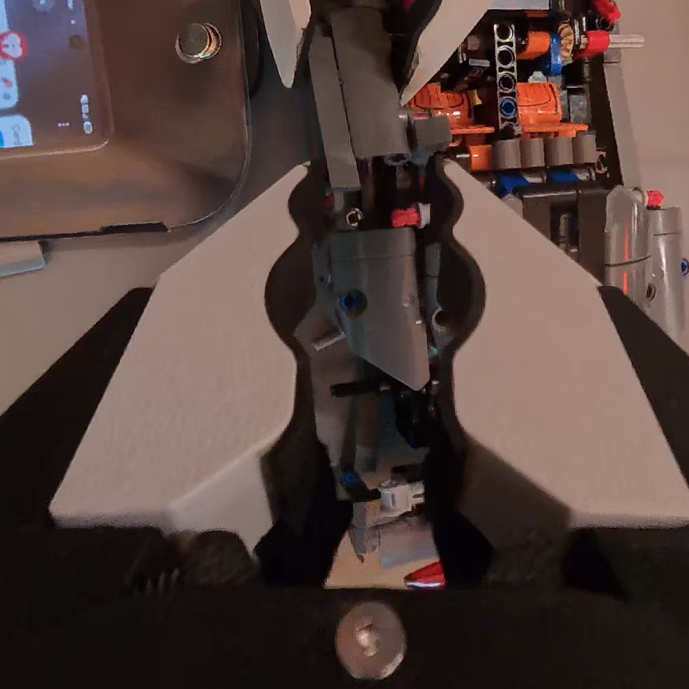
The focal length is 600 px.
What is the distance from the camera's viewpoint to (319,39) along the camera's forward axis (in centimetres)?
15.2

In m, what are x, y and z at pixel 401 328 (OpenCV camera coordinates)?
(0.016, -0.006, 0.166)

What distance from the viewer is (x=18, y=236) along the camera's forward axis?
180 millimetres

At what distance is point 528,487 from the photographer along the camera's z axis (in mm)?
69

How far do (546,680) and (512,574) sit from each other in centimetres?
1.0

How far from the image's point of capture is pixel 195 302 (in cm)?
9.2

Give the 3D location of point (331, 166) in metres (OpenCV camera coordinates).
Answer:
(-0.003, -0.047, 0.148)

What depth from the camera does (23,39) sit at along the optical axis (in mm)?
164

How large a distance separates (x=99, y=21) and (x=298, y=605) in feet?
0.571

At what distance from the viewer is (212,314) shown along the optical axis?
0.090 metres

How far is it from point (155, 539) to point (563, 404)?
49 mm

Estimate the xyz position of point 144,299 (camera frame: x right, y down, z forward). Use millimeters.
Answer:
(-30, -8, 93)

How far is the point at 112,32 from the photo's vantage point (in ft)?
0.547

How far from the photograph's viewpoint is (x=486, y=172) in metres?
0.164

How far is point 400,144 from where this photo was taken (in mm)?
147
